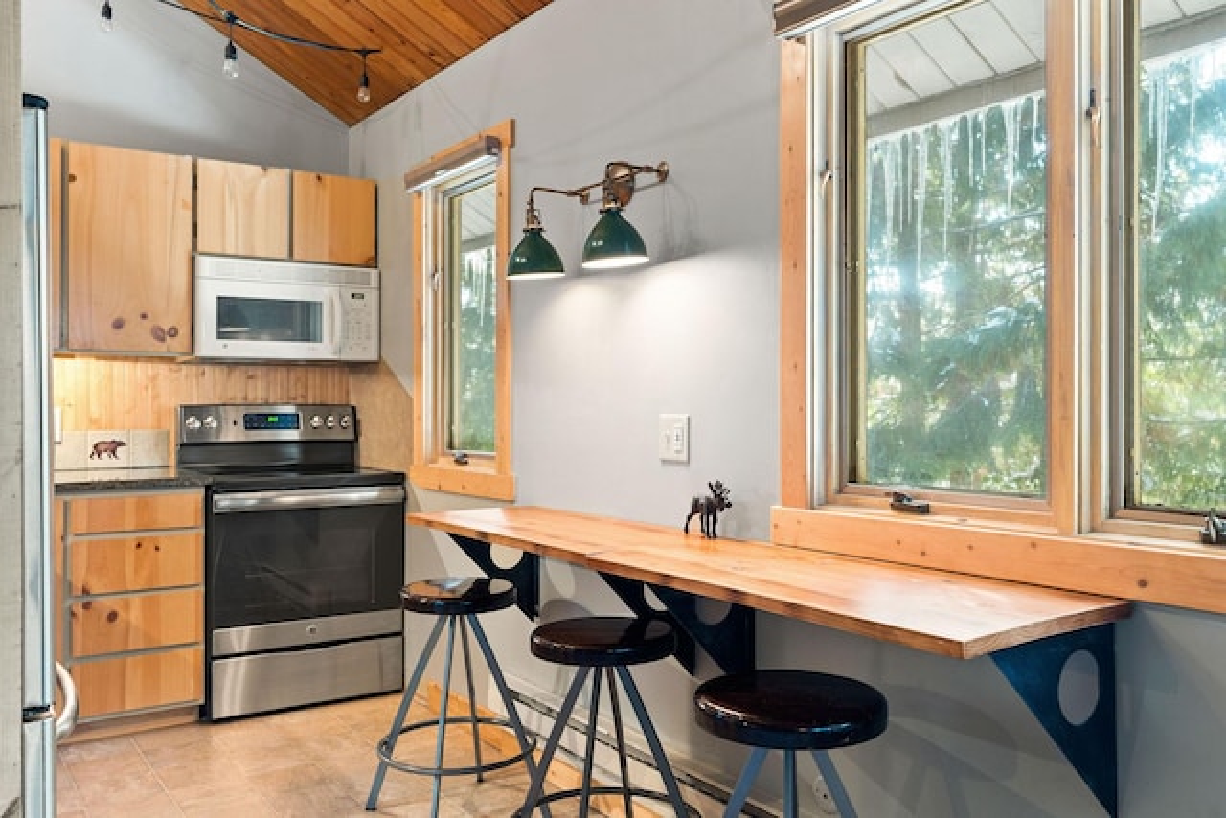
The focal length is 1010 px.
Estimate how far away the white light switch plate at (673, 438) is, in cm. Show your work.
Opposite edges: (674, 413), (673, 463)
True span ≈ 13.2 cm
Span in pixels = √((674 - 673)² + (463 - 413)²) = 50 px
Depth = focal length · true span / span in pixels = 1010 · 13.2 / 50 = 266.6 cm
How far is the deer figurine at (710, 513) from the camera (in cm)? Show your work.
Opposite edges: (713, 480), (687, 534)
True span ≈ 14.6 cm
Span in pixels = √((713 - 687)² + (534 - 480)²) = 60 px
Depth = focal length · true span / span in pixels = 1010 · 14.6 / 60 = 245.8 cm
